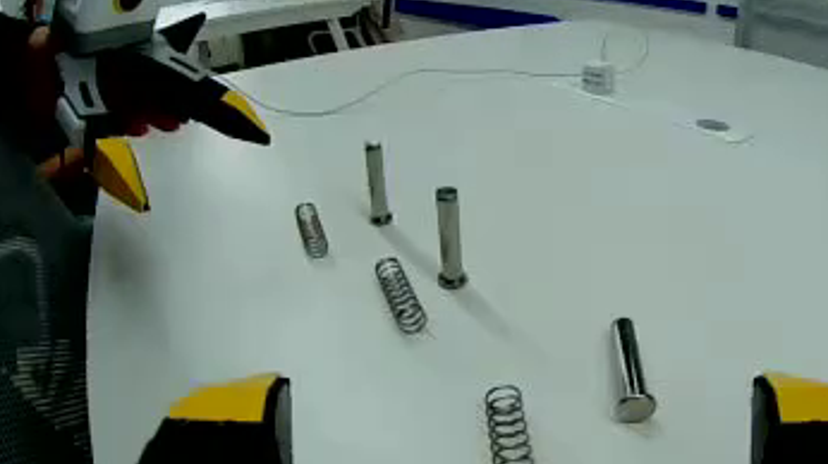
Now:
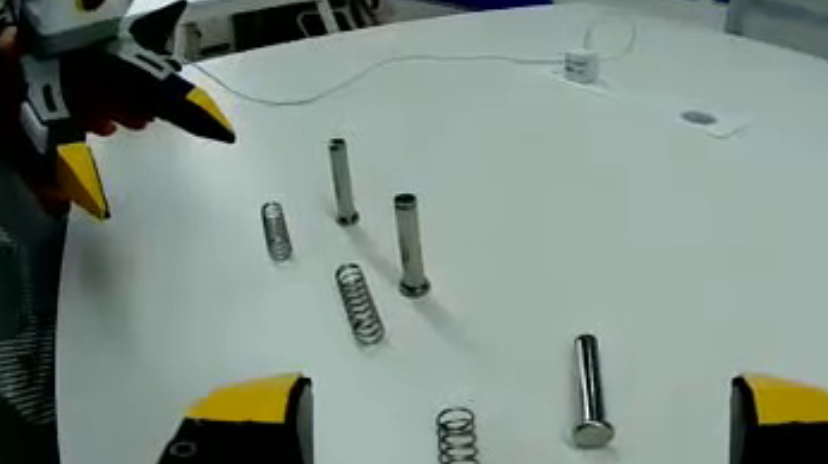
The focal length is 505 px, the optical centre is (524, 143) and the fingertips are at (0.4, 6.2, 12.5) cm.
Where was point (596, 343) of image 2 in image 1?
[632, 325]
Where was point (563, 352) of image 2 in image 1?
[600, 336]
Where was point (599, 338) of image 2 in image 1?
[634, 321]
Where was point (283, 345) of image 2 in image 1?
[322, 335]
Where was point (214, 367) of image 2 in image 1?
[250, 357]
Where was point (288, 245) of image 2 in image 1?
[324, 242]
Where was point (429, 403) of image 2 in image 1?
[475, 383]
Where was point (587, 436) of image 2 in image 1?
[631, 409]
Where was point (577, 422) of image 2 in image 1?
[620, 397]
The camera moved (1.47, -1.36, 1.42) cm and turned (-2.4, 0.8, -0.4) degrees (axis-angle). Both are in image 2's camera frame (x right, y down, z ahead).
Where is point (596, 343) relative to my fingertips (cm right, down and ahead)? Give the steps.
Same point in image 1: (632, 325)
Lens distortion: small
Without the rotation = (632, 325) rotated by (2.4, -0.8, 0.4) degrees = (622, 302)
Disparity in y = 302 - 343 = -41 px
Pixels from centre = 302 - 143 = 159 px
Depth = (focal length × move down - pixels from centre × move ahead) / disparity = (505 × (-1.36) - 159 × 1.42) / (-41) = (-686.8 - 225.78) / (-41) = -912.58 / (-41) = 22.3 cm
Right of the camera ≈ 3.4 cm
Down from the camera ≈ 9.4 cm
From the fingertips = (right, down, depth) - fingertips = (3.4, 9.4, 22.3) - (0.4, 6.2, 12.5) = (3.0, 3.2, 9.8) cm
Would closing now pinch that exact spot? no
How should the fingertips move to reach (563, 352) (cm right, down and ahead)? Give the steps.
Same point in image 1: (600, 336)
Lens distortion: small
Without the rotation = (600, 336) rotated by (2.4, -0.8, 0.4) degrees = (590, 312)
Disparity in y = 312 - 352 = -40 px
Pixels from centre = 312 - 143 = 169 px
Depth = (focal length × move down - pixels from centre × move ahead) / disparity = (505 × (-1.36) - 169 × 1.42) / (-40) = (-686.8 - 239.98) / (-40) = -926.78 / (-40) = 23.2 cm
Right of the camera ≈ 1.9 cm
Down from the camera ≈ 10.2 cm
From the fingertips = (right, down, depth) - fingertips = (1.9, 10.2, 23.2) - (0.4, 6.2, 12.5) = (1.5, 4.0, 10.7) cm
Would closing now pinch that exact spot? no
